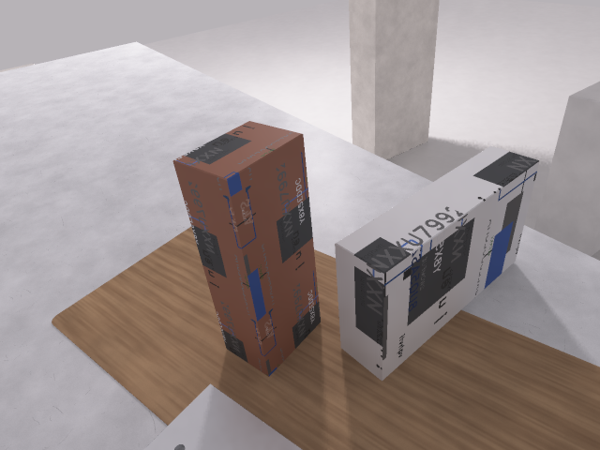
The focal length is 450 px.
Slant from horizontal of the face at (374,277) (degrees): 90
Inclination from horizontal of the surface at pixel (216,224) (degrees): 90
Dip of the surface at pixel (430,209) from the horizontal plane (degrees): 0
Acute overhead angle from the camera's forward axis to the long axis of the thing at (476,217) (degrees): 53
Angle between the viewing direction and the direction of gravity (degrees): 55
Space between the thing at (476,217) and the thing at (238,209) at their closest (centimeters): 3.5
